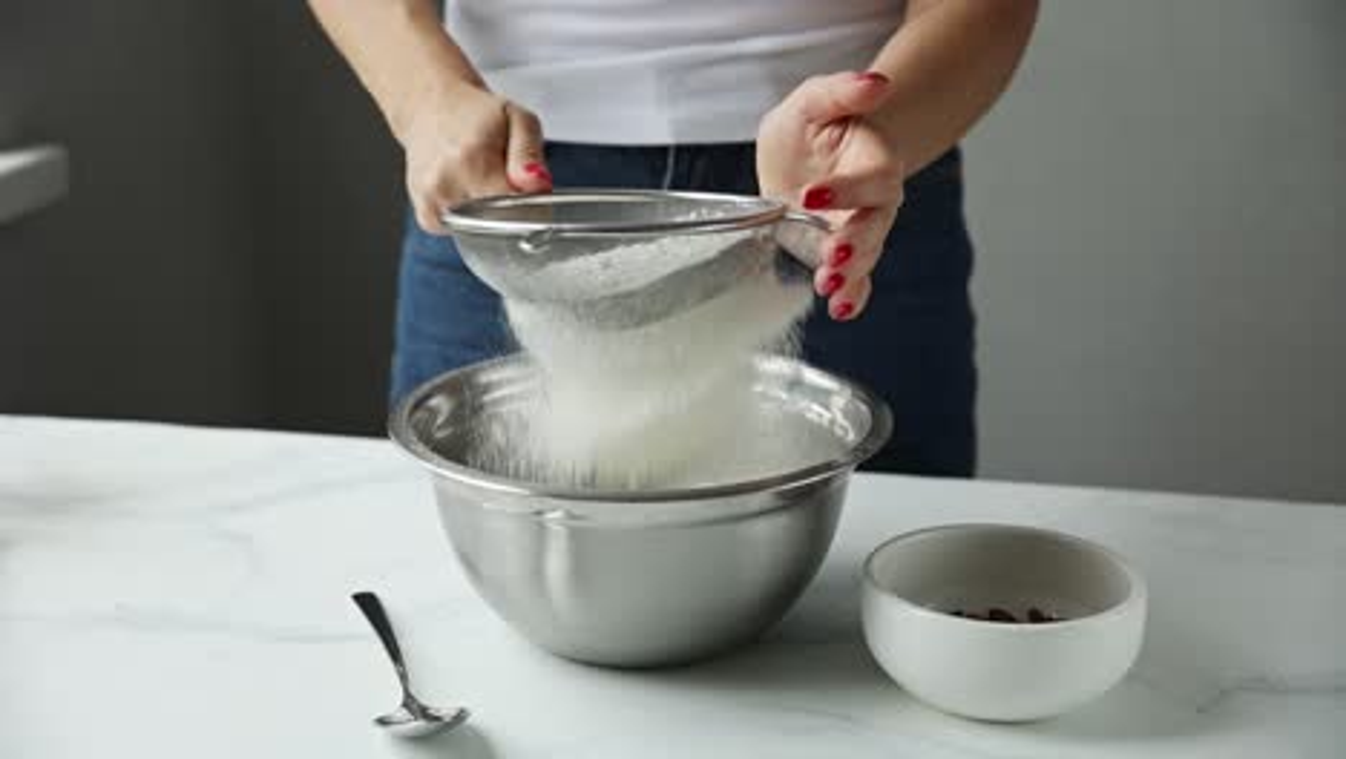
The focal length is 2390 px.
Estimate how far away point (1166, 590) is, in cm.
122.6
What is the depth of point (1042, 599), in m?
1.17
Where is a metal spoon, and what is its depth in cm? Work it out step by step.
Pixel: (412, 705)
Opposite edges: (363, 590), (427, 734)
Apparent span = √((427 − 363)² + (734 − 590)²) = 158 px
Physical span ≈ 7.1 cm
Depth = focal length × physical span / apparent span = 2390 × 7.1 / 158 = 107.4 cm
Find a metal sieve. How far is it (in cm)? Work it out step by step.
Pixel: (628, 251)
Opposite edges: (458, 248), (821, 245)
Apparent span = √((821 − 458)² + (248 − 245)²) = 363 px
Physical span ≈ 17.5 cm
Depth = focal length × physical span / apparent span = 2390 × 17.5 / 363 = 115.2 cm
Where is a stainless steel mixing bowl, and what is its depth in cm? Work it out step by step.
Pixel: (637, 536)
Opposite edges: (441, 518), (832, 530)
Apparent span = √((832 − 441)² + (530 − 518)²) = 391 px
Physical span ≈ 18.1 cm
Depth = focal length × physical span / apparent span = 2390 × 18.1 / 391 = 110.6 cm
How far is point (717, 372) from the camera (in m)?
1.17
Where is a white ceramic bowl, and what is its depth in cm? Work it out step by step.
Pixel: (1002, 648)
Opposite edges: (864, 608), (1143, 631)
Apparent span = √((1143 − 864)² + (631 − 608)²) = 280 px
Physical span ≈ 12.7 cm
Depth = focal length × physical span / apparent span = 2390 × 12.7 / 280 = 108.4 cm
